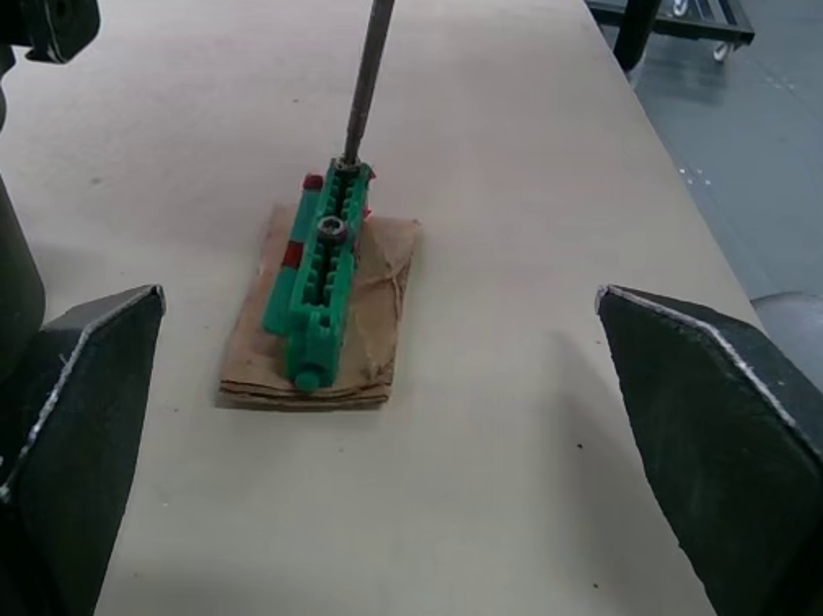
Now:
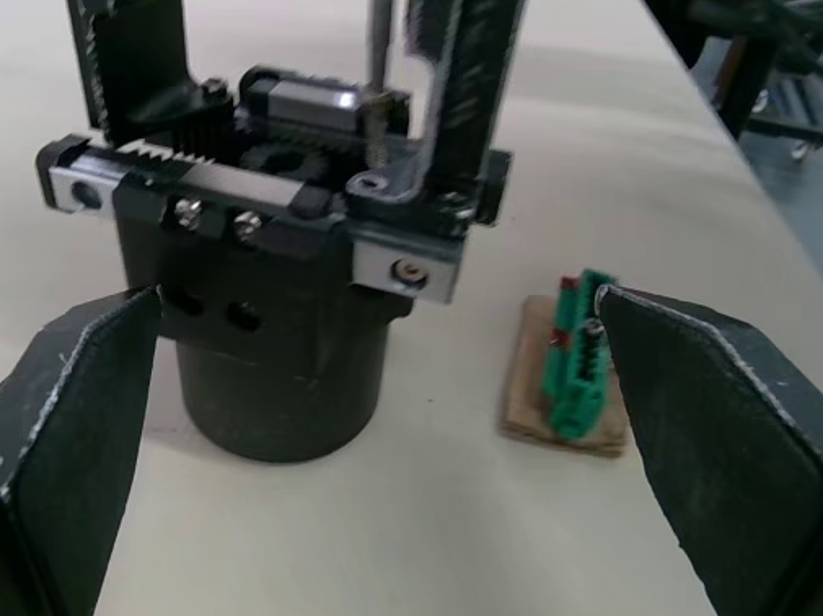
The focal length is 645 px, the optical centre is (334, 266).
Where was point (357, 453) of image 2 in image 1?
out of view
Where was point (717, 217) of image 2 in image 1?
[552, 88]
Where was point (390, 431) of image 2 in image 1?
hidden
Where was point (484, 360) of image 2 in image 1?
[202, 293]
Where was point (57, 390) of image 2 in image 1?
on the gripper
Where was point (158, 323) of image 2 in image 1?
on the gripper
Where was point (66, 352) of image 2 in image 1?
on the gripper
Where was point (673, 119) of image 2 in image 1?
out of view
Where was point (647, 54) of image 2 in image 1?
out of view
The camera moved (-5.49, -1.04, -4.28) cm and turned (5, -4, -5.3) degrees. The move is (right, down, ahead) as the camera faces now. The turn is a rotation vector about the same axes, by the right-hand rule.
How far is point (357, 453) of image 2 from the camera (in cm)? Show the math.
Match in image 1: out of view, so can't triangulate
Depth by eye ~ 14.0 cm
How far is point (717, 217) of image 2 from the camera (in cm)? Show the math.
Match in image 1: (552, 88)
Lens distortion: small
Without the rotation = (552, 88) rotated by (-5, 4, 5.3) degrees = (612, 166)
Shift in x = 612 - 717 = -105 px
Pixels from centre = 612 - 334 = 278 px
Depth = (focal length * move right - pixels from centre * move ahead) / shift = (645 * (-5.49) - 278 * (-4.28)) / (-105) = (-3541.05 - (-1189.84)) / (-105) = -2351.21 / (-105) = 22.4 cm
